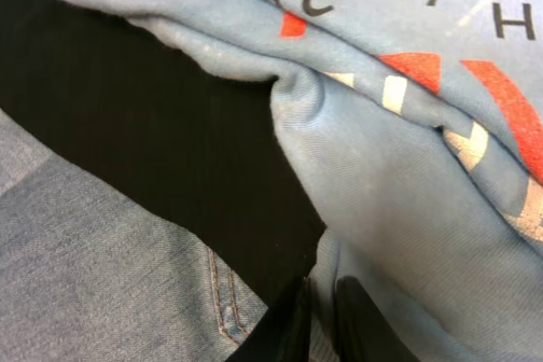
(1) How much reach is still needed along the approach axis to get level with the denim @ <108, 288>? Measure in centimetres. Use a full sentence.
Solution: Only counting the approach direction, the denim @ <108, 288> is forward of the fingertip plane by 2.2 centimetres.
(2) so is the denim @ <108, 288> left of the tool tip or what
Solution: Yep
